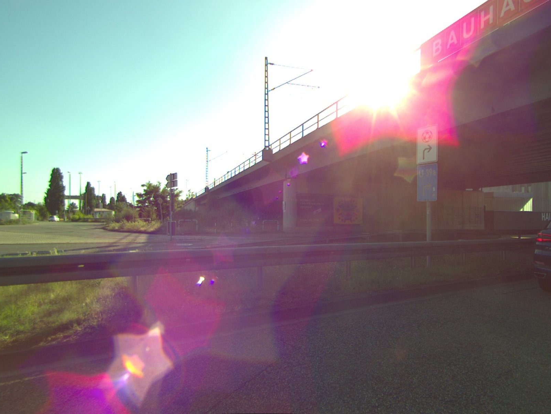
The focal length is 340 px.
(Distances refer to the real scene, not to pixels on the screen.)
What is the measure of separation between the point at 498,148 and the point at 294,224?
1622cm

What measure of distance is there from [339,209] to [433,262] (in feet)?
78.6

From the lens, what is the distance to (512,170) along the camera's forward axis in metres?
31.5

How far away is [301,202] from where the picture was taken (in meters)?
31.0

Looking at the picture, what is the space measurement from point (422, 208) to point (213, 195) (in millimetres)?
42429

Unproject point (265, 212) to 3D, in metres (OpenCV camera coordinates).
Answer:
(-2.33, 1.05, 75.95)

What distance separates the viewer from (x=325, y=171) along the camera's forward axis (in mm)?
29952

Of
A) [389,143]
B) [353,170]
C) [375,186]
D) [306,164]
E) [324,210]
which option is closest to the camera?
[389,143]

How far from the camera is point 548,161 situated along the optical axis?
2440 centimetres

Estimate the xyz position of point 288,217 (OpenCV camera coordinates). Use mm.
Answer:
(1130, 893, 30559)

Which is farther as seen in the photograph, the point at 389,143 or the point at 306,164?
the point at 306,164

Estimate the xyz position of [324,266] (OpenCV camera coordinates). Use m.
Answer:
(1.11, 1.30, 7.79)

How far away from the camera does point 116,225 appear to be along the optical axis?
30.0 m

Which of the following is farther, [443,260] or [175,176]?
[175,176]

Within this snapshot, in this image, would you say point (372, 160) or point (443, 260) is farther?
point (372, 160)

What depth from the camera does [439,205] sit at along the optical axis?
3956cm

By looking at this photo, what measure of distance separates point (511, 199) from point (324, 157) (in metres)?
35.9

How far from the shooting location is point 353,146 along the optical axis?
21274mm

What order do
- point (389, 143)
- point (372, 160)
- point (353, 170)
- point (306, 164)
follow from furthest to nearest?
point (353, 170) → point (306, 164) → point (372, 160) → point (389, 143)

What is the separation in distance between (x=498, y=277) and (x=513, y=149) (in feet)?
51.1

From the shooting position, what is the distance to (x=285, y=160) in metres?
31.1

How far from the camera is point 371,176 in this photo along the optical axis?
3304 cm

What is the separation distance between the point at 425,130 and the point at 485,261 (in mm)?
3602
